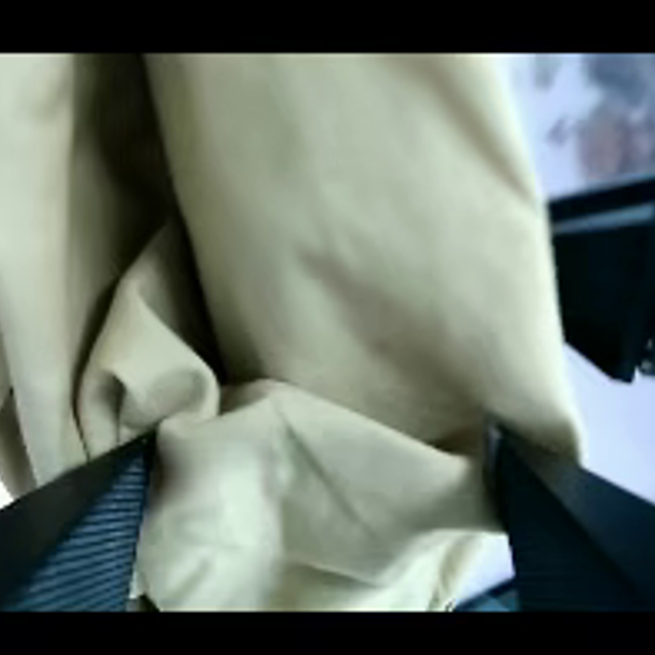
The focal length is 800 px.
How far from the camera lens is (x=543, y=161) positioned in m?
0.371

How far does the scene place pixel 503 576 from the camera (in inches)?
15.86

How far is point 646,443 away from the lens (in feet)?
1.442

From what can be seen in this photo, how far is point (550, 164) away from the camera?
374 mm

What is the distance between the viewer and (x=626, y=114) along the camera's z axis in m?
0.394

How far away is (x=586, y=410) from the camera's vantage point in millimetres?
407

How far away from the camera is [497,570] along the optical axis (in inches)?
15.76
